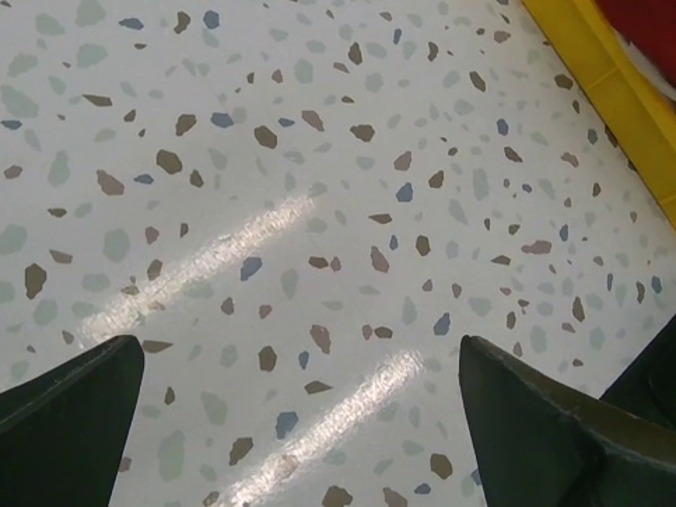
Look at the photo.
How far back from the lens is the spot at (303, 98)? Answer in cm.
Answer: Approximately 40.7 cm.
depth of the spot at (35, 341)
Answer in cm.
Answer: Approximately 30.4 cm.
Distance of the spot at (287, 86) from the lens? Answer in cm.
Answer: Approximately 40.6 cm.
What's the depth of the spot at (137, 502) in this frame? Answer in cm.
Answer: Approximately 30.1 cm.
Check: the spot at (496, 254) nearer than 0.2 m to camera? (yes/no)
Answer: No.
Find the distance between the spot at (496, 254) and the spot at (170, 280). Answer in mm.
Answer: Approximately 248 mm.
